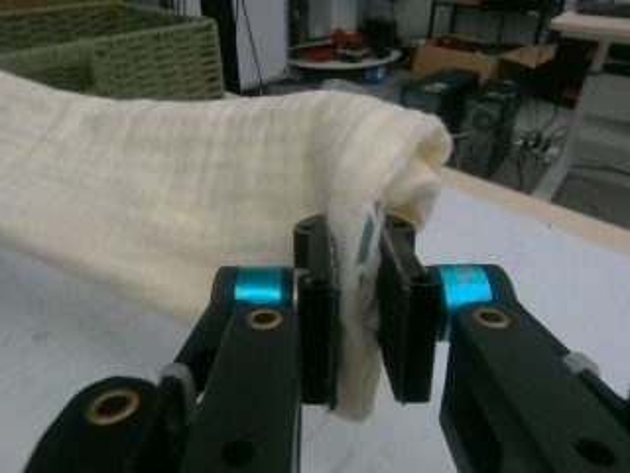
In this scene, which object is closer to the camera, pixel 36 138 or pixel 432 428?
pixel 36 138

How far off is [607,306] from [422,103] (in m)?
1.46

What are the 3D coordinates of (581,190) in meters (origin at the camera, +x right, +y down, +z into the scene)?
(1.079, -0.188, 1.741)

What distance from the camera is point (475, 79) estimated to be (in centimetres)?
179.0

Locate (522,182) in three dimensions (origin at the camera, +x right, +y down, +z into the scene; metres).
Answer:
(0.858, -0.224, 1.778)

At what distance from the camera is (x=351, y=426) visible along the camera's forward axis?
0.711ft

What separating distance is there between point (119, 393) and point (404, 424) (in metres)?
0.19

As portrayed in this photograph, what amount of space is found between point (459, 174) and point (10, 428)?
1.409 ft

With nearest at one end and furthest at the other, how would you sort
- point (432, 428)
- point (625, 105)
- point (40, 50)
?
1. point (432, 428)
2. point (40, 50)
3. point (625, 105)

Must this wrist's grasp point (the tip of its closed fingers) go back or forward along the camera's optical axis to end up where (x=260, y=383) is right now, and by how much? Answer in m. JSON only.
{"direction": "back", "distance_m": 0.057}

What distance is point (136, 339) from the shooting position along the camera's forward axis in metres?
0.26

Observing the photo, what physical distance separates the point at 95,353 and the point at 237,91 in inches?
57.03

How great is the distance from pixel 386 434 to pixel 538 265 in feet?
0.61

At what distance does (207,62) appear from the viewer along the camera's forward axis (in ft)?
1.63

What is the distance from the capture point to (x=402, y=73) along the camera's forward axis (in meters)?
3.13

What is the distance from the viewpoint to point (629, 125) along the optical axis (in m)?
2.32

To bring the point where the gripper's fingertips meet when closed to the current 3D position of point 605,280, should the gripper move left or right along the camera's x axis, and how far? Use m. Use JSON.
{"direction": "right", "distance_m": 0.200}

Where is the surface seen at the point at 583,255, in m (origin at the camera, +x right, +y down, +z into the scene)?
(0.206, 0.014, 0.331)

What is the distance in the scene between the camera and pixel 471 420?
0.225 feet

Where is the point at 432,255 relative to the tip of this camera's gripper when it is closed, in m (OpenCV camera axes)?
(0.083, 0.008, 0.216)

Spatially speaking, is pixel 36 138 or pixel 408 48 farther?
pixel 408 48

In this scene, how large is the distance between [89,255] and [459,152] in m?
1.72

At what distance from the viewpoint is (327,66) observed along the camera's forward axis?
277.8 centimetres

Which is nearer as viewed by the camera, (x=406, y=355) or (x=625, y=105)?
(x=406, y=355)

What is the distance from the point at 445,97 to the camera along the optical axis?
1.61 meters

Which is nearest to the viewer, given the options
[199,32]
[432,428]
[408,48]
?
[432,428]

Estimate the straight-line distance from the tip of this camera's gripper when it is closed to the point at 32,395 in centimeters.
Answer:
21.2
